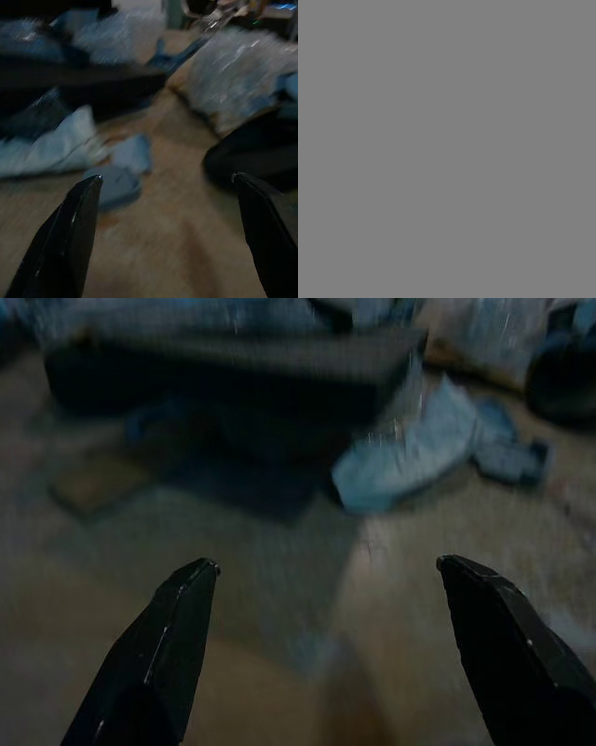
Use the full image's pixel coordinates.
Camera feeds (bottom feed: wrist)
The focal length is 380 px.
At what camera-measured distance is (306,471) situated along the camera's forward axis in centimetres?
22.4

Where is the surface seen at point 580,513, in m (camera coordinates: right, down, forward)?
(0.148, -0.003, 0.204)

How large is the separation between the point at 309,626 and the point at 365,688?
0.031 meters

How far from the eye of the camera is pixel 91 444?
0.245 metres

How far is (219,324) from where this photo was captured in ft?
0.783

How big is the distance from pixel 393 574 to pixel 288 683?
0.216 ft

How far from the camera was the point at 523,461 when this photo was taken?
0.772 ft

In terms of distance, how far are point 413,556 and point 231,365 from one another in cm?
11.5

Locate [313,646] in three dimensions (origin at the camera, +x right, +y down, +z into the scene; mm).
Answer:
(4, 48, 143)

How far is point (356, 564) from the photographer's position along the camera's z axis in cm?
17.3

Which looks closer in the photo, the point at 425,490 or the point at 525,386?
the point at 425,490

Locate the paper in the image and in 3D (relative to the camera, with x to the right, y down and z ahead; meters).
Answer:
(419, 461), at (0.064, -0.032, 0.212)

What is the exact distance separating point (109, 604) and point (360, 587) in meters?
0.104

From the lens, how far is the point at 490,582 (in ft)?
0.279

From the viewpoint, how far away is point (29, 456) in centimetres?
23.6

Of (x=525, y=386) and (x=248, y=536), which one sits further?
(x=525, y=386)

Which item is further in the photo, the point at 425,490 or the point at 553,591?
the point at 425,490

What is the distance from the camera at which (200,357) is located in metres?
0.159
